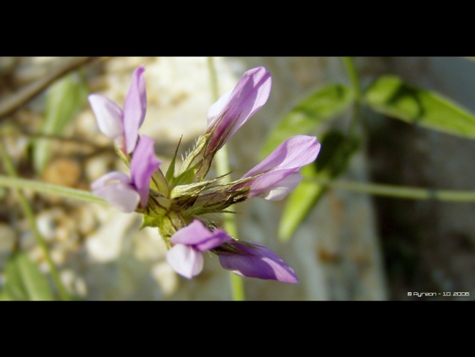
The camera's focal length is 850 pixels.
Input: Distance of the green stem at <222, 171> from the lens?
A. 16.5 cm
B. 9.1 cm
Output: A.
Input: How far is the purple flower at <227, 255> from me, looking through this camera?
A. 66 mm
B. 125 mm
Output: B.
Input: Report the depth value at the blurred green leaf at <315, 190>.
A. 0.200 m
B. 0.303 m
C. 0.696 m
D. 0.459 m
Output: A.
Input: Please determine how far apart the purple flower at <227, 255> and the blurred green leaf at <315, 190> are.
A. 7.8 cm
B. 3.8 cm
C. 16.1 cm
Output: A.
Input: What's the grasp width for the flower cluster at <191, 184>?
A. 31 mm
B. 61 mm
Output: A.
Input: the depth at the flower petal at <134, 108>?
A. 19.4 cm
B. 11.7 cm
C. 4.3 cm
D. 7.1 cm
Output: B.
